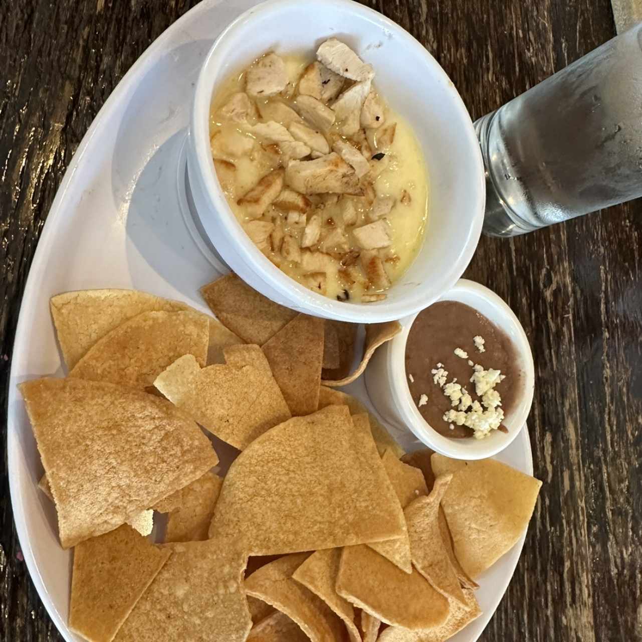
Q: please estimate depth for the small white ramekin at pixel column 404, row 404
Give it in centimetres.
A: 38.2 cm.
Q: please estimate depth for the chicken piece at pixel column 322, row 176
Give it in centimetres.
A: 35.2 cm.
Q: please estimate depth for the tortilla chip at pixel column 110, row 452
Give it in centimetres.
A: 35.2 cm.
Q: please estimate depth for the spot at pixel column 464, row 247
Give it in centimetres.
A: 35.8 cm.
Q: please estimate depth for the spot at pixel column 599, row 360
Give it in centimetres.
A: 46.5 cm.
Q: please estimate depth for the spot at pixel column 103, row 196
Give it in centimetres.
A: 36.8 cm.
